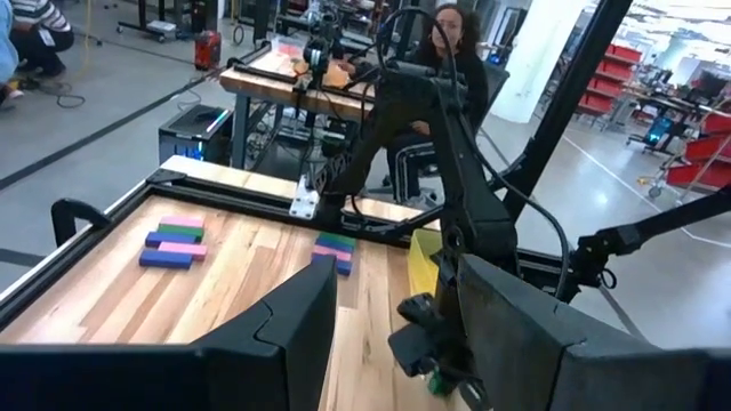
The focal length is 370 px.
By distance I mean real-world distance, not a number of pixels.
- Give an estimate of the distance between the point at [656, 45] and the point at [519, 204].
- approximately 572 cm
- Give an estimate of the distance between the point at [641, 93] and the point at [72, 80].
- approximately 654 cm
- Give an estimate of the distance between the point at [663, 331] and the point at [650, 308].
- approximately 21 cm
- How far off is the point at [72, 80] from whoever took this picture?
- approximately 321 cm
